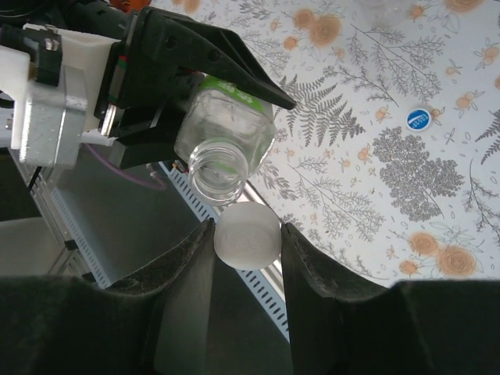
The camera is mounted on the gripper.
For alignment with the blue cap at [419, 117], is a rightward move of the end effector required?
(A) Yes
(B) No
(A)
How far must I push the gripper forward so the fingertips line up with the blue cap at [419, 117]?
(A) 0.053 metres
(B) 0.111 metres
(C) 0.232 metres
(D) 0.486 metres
(C)
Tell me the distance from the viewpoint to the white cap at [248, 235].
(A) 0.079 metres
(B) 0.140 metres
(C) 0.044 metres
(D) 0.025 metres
(B)
